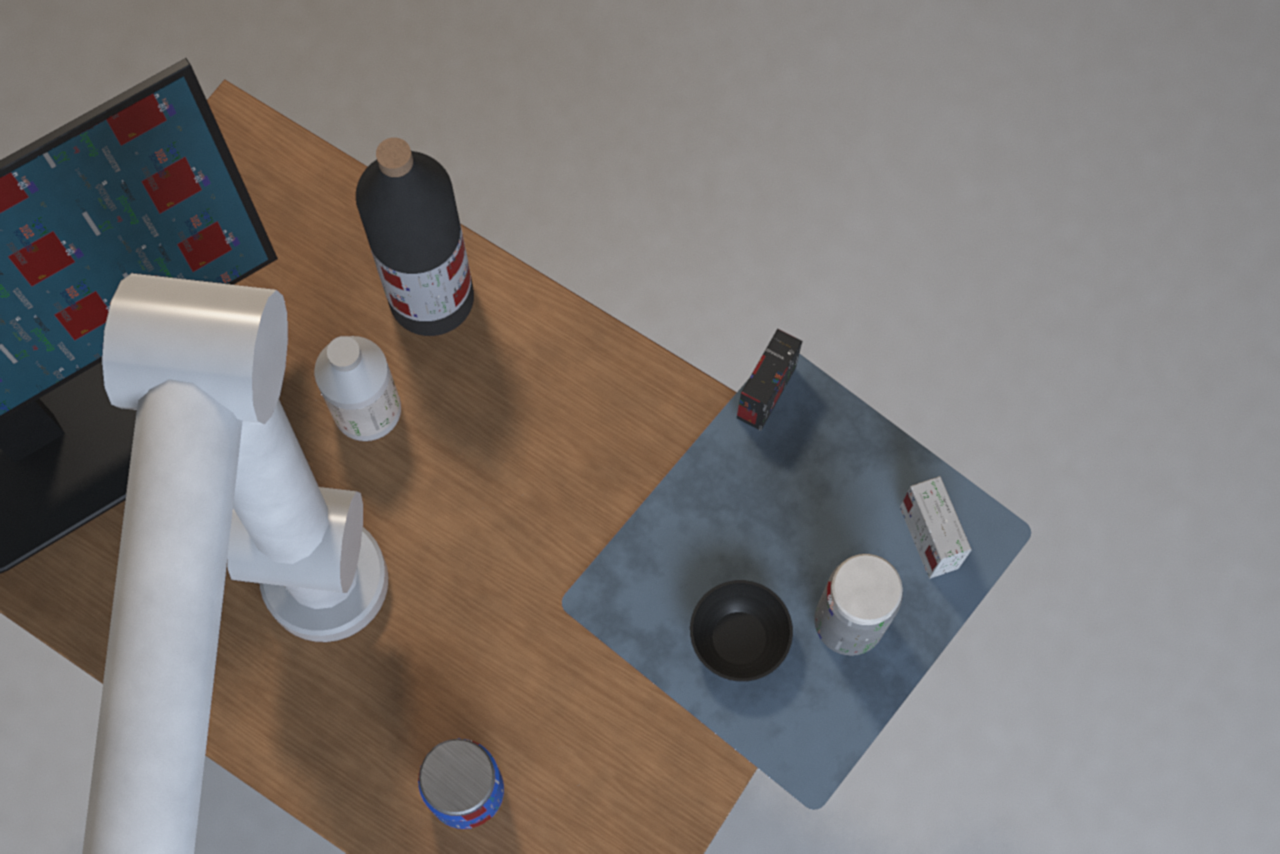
Operator: Please tell me the depth of the bottle seen at (416,238) as seen from the camera. A rough figure will do.
Robot: It's about 1.6 metres away.
Operator: Camera distance of the spot at pixel (16,409)? A rough figure will do.
Robot: Maybe 1.6 metres.
Operator: Distance of the box seen at (769,379) from the lens? A rough figure will do.
Robot: The camera is 1.7 metres from the box seen at (769,379).
Operator: Estimate how far from the lens the bowl seen at (741,630) is. A rough figure will do.
Robot: Roughly 1.7 metres.
Operator: Where along the depth axis is the spot at pixel (1243,241), counting from the camera? A rough figure will do.
Robot: The depth is 2.8 metres.
Operator: Kindly provide the distance between the bottle seen at (416,238) and the bowl seen at (741,630). A rough figure will do.
Robot: About 0.5 metres, straight-line.
